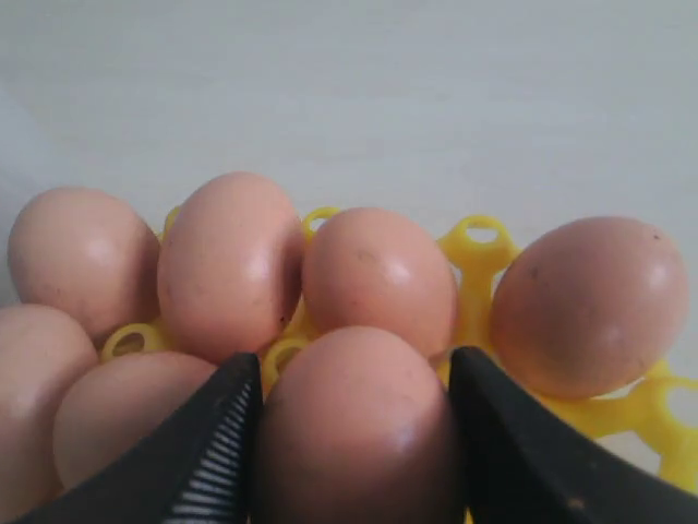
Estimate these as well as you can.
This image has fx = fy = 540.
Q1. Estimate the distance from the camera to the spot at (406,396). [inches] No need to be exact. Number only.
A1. 4

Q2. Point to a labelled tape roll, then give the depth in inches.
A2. not in frame

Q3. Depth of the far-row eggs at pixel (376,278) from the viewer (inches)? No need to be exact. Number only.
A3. 5

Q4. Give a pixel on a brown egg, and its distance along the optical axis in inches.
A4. (354,427), 3 in

